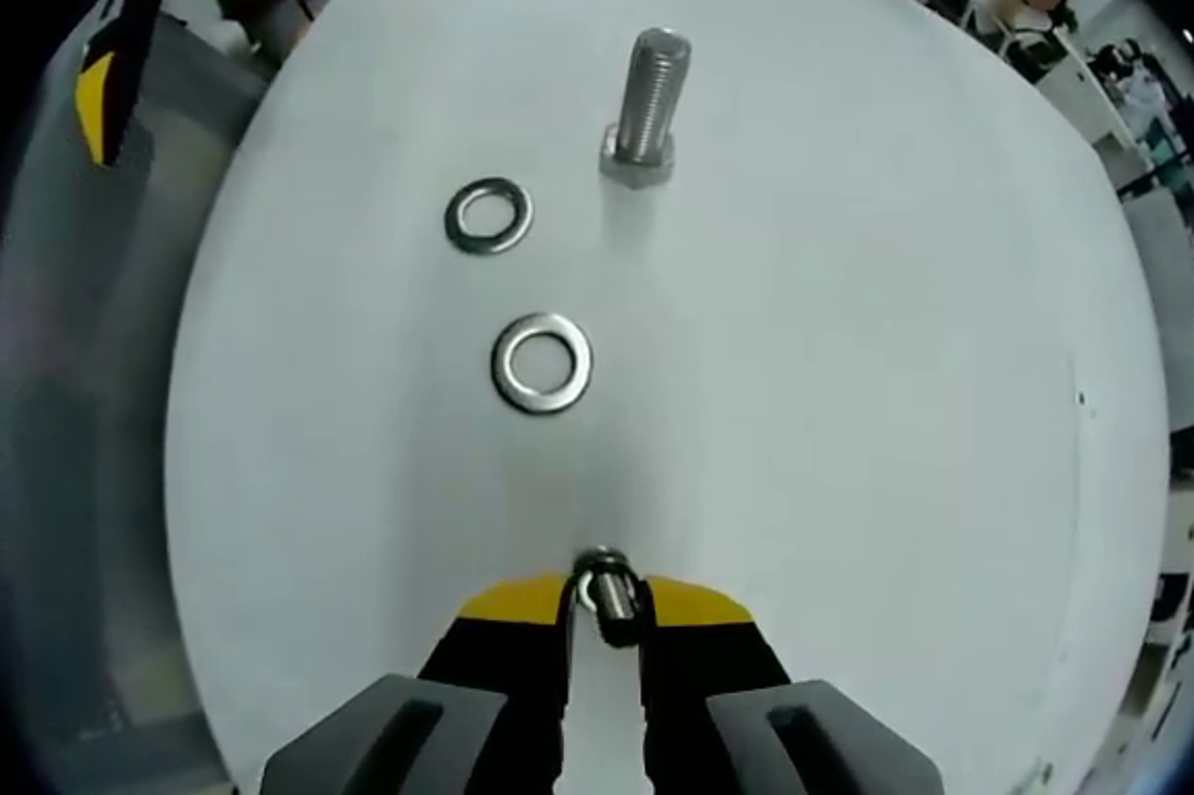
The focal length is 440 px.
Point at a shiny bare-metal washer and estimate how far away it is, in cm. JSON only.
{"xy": [541, 325], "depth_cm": 15.6}
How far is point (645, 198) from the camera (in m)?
0.17
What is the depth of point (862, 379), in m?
0.16
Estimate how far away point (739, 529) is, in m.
0.15
